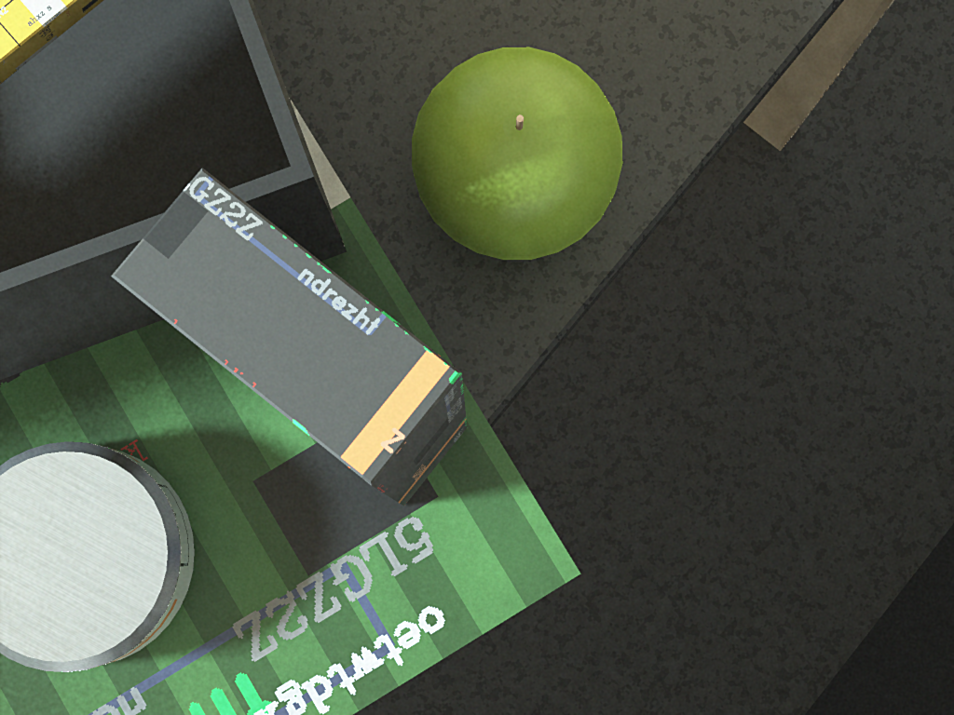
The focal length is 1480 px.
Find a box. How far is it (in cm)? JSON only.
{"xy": [299, 336], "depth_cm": 41.0}
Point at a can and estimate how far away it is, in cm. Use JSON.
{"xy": [88, 556], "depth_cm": 54.5}
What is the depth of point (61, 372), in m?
0.59
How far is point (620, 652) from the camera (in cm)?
125.0
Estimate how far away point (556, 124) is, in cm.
52.8
